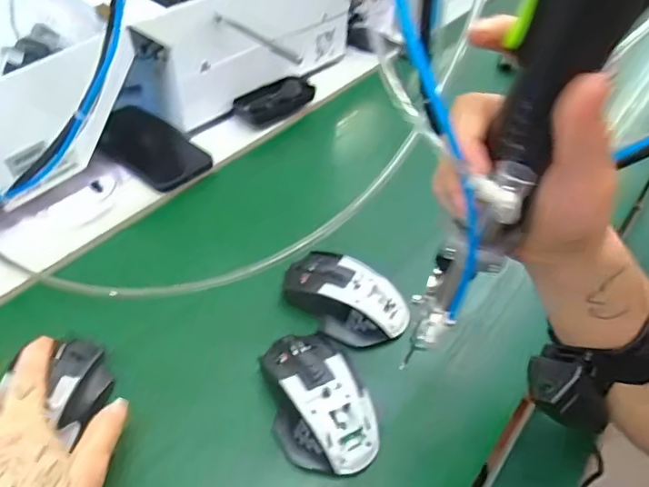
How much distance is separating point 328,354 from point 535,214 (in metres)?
0.216

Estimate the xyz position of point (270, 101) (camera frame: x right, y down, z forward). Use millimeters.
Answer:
(-67, -177, 659)

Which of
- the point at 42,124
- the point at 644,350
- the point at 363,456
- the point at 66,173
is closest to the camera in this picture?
the point at 644,350

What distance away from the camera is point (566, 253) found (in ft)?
0.912

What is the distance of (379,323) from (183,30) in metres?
0.354

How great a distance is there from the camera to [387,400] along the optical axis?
0.444 m

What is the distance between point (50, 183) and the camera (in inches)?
20.88

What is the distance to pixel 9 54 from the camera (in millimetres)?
534

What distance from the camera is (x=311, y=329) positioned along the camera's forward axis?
481mm

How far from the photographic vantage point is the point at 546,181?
0.244 metres

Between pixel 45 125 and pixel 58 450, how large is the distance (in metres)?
0.316

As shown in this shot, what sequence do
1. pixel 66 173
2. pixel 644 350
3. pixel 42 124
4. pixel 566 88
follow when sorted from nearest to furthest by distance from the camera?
1. pixel 566 88
2. pixel 644 350
3. pixel 42 124
4. pixel 66 173

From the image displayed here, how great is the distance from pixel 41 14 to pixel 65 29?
46mm

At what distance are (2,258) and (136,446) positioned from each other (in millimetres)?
229

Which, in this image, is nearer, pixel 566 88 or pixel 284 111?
pixel 566 88

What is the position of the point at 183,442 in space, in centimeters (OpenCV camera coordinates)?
(-11.0, 15.5, 41.1)

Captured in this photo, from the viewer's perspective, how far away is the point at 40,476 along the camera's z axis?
0.281 m

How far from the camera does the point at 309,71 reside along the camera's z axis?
0.736m

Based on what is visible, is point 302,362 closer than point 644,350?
No

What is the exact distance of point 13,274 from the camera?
48.8cm

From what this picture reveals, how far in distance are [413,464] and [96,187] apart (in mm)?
422

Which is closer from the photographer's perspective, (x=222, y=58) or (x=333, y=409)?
(x=333, y=409)

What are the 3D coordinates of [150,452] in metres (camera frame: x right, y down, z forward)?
(-0.133, 0.159, 0.404)
